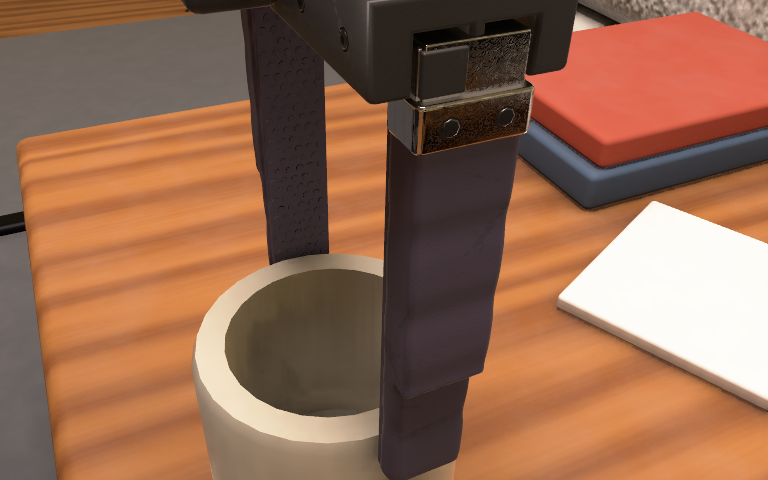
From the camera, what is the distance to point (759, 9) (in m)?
0.933

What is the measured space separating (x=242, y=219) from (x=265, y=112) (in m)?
0.324

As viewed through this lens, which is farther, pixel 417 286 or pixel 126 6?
pixel 126 6

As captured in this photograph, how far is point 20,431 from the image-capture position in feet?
3.084

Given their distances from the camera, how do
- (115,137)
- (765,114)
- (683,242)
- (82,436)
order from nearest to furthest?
(82,436) → (683,242) → (765,114) → (115,137)

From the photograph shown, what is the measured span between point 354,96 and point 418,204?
2.041ft

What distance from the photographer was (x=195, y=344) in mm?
255

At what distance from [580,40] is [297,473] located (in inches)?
24.33

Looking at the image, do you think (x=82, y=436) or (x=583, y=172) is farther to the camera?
(x=583, y=172)

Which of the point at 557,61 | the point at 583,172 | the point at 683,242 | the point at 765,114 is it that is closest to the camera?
the point at 557,61

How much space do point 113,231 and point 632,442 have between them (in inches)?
15.63

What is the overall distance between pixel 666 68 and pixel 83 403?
1.878ft

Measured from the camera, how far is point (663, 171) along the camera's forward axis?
601 millimetres

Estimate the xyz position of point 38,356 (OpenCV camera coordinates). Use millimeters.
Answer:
(-504, 170, 1048)

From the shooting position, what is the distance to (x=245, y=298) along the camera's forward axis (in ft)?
0.900

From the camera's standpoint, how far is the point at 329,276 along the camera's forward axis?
292 millimetres

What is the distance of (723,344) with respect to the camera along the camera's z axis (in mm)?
451

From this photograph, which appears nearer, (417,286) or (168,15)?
(417,286)

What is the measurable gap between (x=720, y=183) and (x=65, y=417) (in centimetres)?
54.7

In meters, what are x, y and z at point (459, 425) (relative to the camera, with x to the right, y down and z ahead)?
(0.023, 0.056, 0.215)

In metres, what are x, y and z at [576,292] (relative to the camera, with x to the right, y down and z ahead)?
(0.131, 0.036, 0.489)

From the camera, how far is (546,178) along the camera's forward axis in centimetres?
63.1

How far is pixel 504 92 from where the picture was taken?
14.4 cm
